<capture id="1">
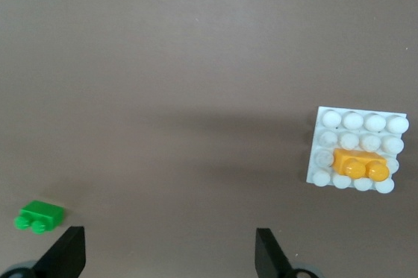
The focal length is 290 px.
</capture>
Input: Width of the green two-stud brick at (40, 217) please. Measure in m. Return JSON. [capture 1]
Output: {"answer_m": 0.074}
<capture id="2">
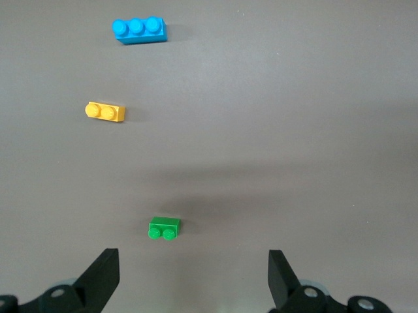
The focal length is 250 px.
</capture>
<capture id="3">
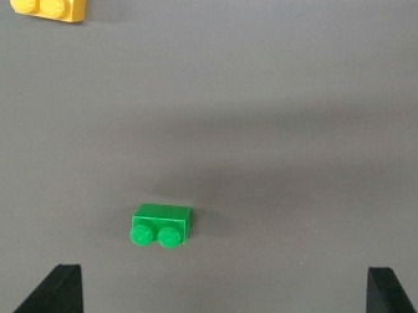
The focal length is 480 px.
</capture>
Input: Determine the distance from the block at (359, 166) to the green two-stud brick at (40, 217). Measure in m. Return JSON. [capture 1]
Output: {"answer_m": 0.530}
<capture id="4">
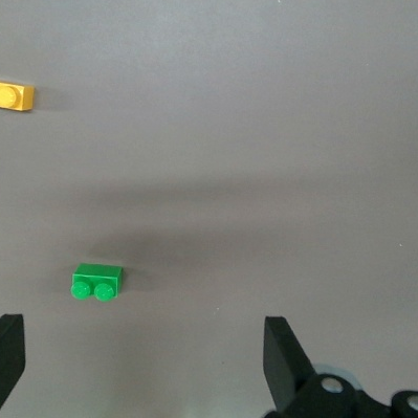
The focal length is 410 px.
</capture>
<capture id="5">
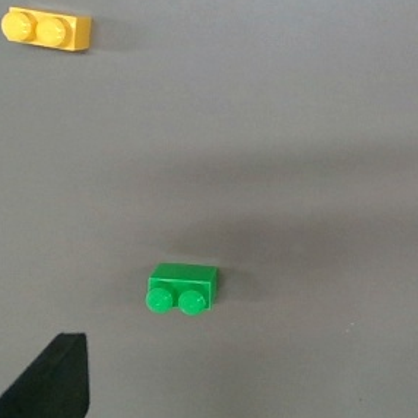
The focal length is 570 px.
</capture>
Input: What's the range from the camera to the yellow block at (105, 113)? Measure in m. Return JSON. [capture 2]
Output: {"answer_m": 0.502}
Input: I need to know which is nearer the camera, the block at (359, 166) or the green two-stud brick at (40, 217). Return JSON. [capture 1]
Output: {"answer": "block"}
